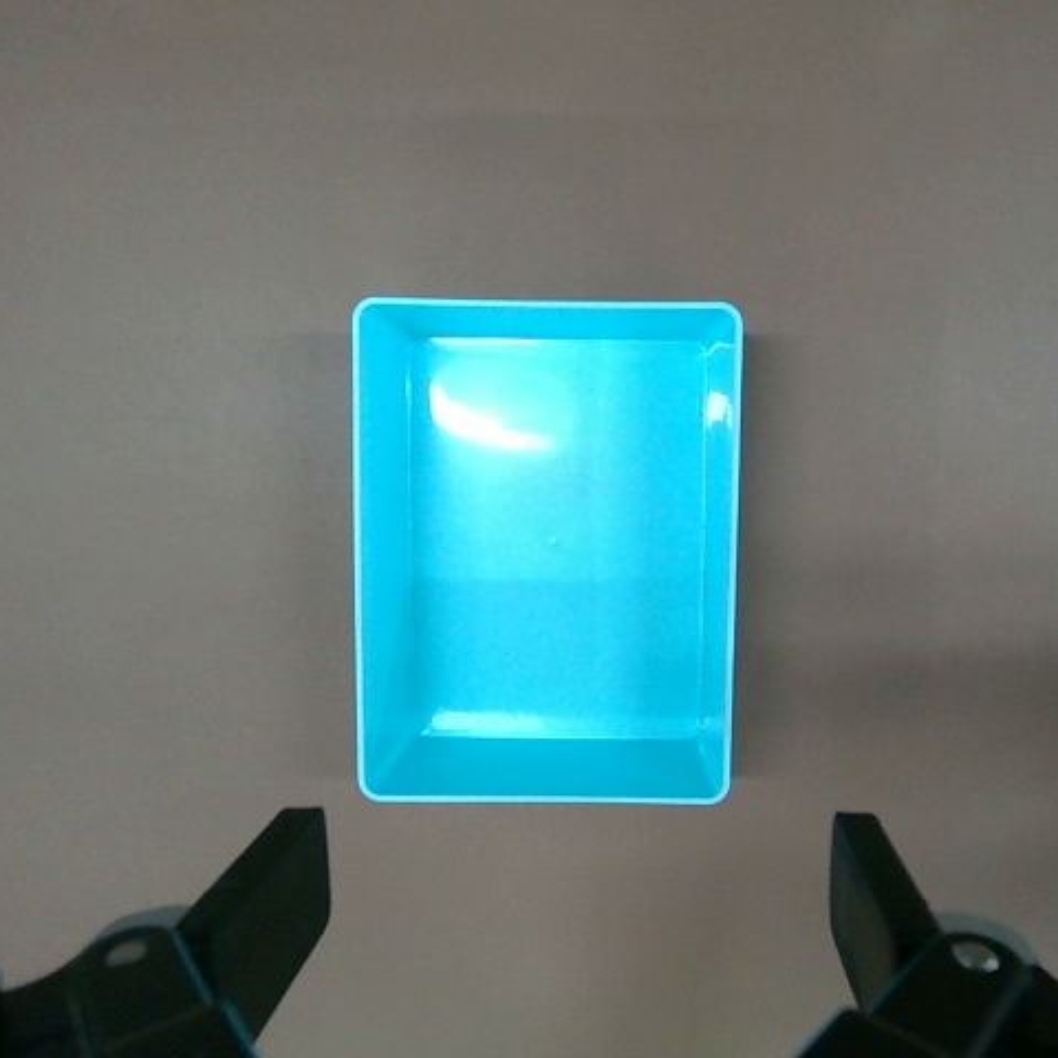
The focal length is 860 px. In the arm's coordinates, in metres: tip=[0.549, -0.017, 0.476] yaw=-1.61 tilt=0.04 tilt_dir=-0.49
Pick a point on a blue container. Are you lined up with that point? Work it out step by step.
Blue container: pixel (724, 549)
Spot straight below the gripper: (608, 589)
Error right in the picture ≈ 0.079 m
Error up in the picture ≈ 0.032 m
Picture right, in the arm's axes = (cos(yaw), sin(yaw)) = (cos(-1.61), sin(-1.61)) = (-0.039, -0.999)
Picture up, in the arm's axes = (-sin(yaw), cos(yaw)) = (0.999, -0.039)
Move = error right × picture right + error up × picture up = 0.079 × (-0.039, -0.999) + 0.032 × (0.999, -0.039) = (0.029, -0.080) m
Goal = tip + move = (0.549, -0.017) + (0.029, -0.080) = (0.578, -0.097) m
Length of the move = √(0.029² + (-0.080)²) = 0.085 m
Lined up (within 0.02 m)? 0.085 ≥ 0.02, so no
